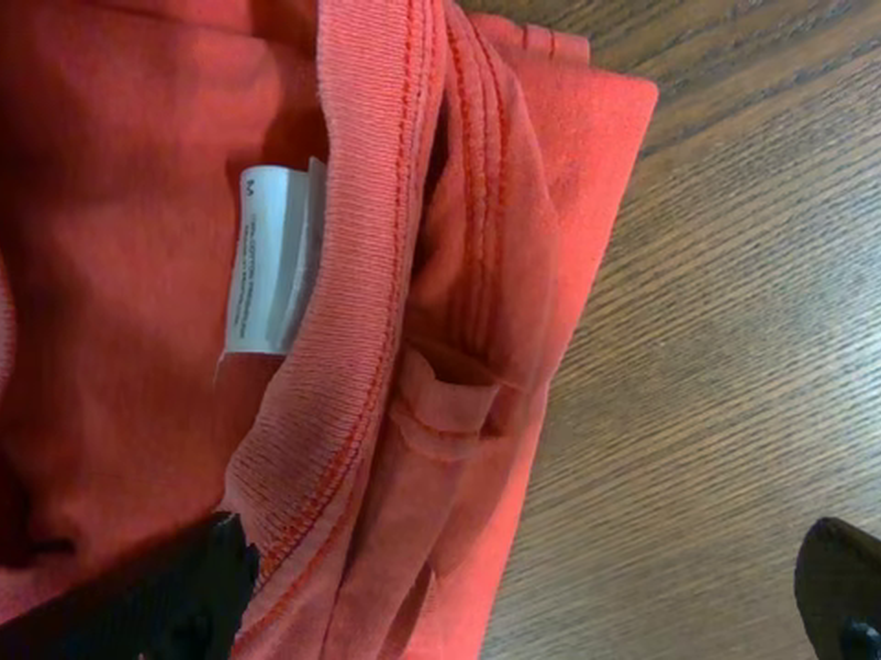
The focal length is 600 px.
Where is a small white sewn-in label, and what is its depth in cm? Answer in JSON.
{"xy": [281, 193], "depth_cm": 10.5}
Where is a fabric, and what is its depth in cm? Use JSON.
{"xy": [358, 440], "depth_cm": 10.4}
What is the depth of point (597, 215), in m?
0.132
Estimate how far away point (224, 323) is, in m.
0.112
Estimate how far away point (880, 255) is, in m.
0.150
